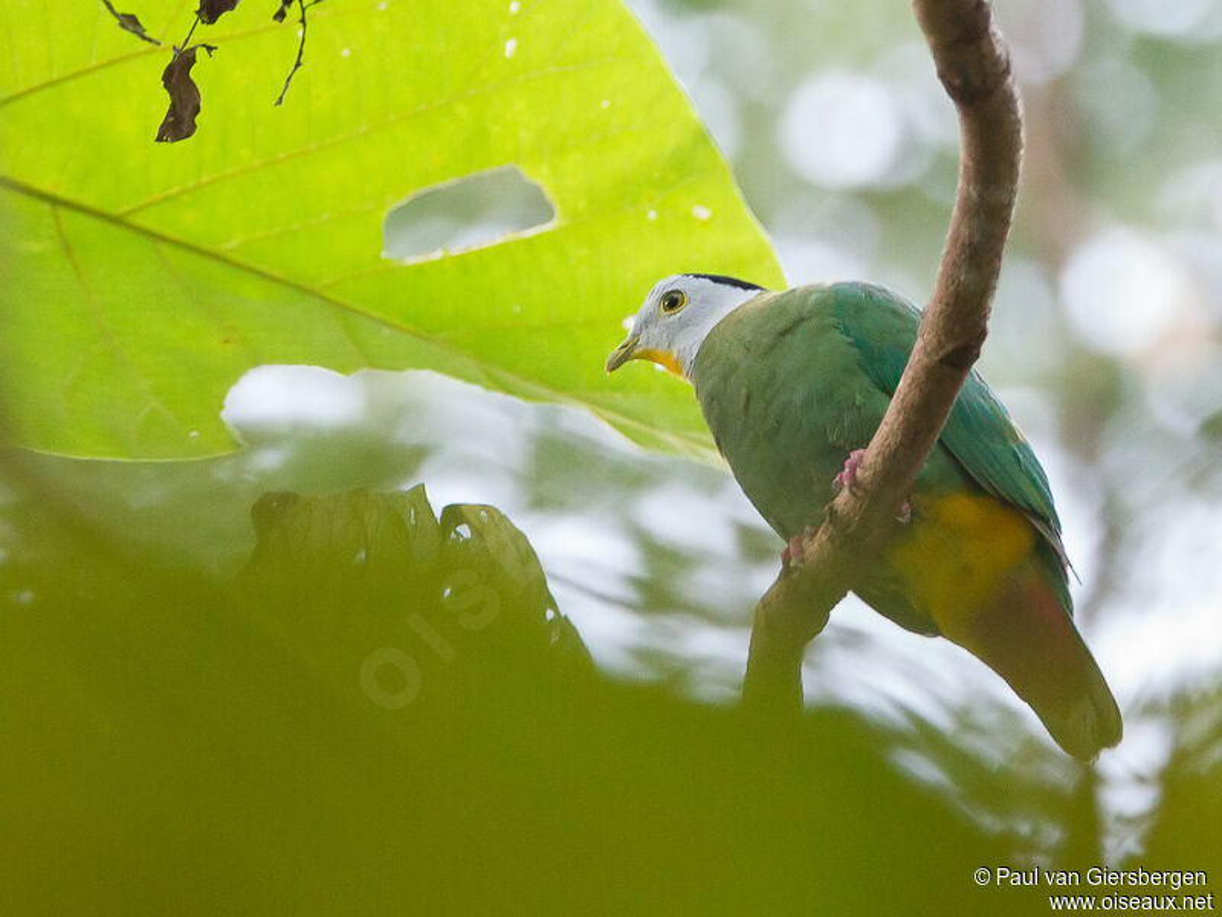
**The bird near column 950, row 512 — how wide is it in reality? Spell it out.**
eighty-six millimetres

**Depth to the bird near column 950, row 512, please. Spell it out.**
six hundred fifty-five millimetres

